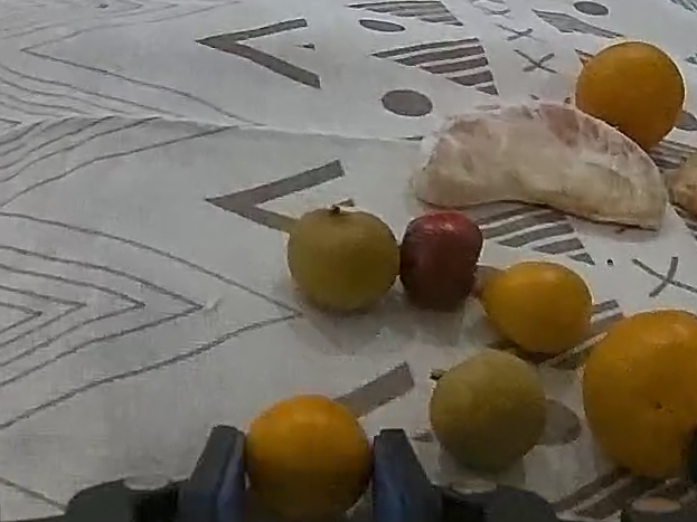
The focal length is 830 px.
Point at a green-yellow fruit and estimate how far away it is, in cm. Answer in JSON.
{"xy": [487, 411], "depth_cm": 17.2}
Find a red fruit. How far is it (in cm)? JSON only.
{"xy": [436, 259], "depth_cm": 21.3}
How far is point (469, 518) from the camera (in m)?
0.106
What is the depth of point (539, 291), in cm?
20.7
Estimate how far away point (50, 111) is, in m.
0.261
